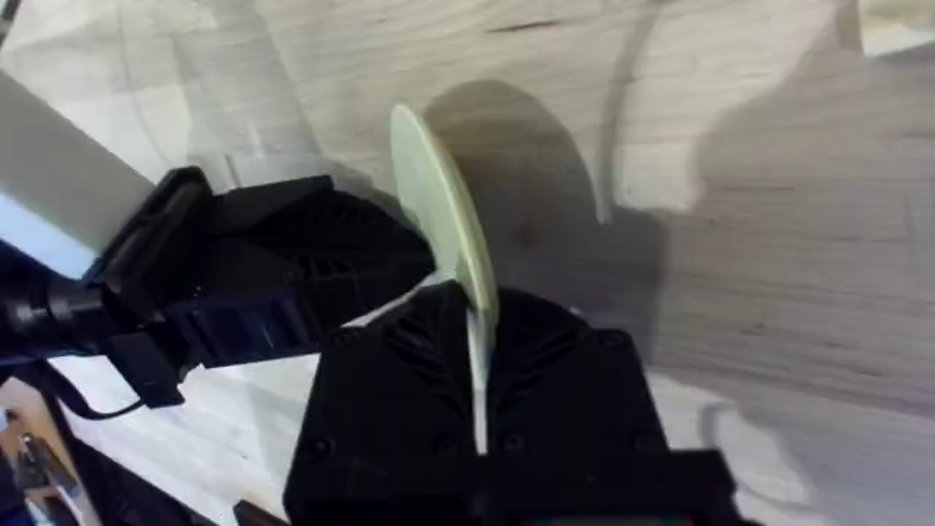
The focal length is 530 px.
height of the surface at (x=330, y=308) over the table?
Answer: Its height is 0.065 metres.
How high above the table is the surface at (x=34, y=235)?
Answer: It's 0.127 metres up.
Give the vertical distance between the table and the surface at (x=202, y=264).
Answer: It's 0.087 metres up.
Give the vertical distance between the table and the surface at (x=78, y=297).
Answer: It's 0.124 metres up.
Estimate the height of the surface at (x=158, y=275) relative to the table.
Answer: Its height is 0.105 metres.
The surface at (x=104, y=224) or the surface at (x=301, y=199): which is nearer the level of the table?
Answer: The surface at (x=301, y=199) is lower.
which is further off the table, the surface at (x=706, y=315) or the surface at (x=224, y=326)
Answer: The surface at (x=224, y=326) is higher.
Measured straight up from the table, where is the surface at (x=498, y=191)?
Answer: It's 0.000 metres up.
